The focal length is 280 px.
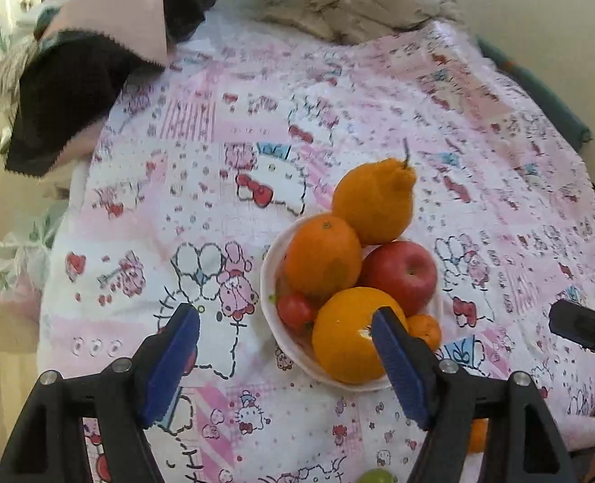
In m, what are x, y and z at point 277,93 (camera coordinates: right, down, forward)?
(-0.035, -0.276, 0.469)

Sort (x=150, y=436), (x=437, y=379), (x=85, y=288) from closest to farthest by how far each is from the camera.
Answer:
(x=437, y=379) → (x=150, y=436) → (x=85, y=288)

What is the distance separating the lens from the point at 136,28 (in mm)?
292

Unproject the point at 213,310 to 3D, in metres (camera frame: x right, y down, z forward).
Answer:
(-0.077, 0.065, 0.246)

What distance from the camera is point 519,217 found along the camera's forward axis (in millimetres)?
420

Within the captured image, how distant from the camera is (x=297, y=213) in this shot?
33.0 centimetres

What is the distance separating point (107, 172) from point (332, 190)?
0.994 feet

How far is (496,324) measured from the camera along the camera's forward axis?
294 millimetres

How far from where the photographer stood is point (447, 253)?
13.77 inches

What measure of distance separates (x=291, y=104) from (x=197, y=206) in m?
0.277

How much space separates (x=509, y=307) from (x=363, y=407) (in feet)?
0.883

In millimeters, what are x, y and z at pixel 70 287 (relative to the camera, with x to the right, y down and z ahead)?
(-232, 49, 215)

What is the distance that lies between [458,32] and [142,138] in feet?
3.407

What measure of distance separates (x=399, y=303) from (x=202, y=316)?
18.1 cm

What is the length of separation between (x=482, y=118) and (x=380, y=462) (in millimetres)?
765

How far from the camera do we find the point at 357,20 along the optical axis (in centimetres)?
68.7

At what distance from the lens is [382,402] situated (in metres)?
0.228

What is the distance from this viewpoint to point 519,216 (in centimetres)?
42.2

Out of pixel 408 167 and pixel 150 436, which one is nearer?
pixel 150 436

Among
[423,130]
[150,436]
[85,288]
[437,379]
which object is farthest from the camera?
[423,130]

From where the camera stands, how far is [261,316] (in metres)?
0.250

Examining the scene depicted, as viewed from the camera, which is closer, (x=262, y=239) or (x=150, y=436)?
(x=150, y=436)
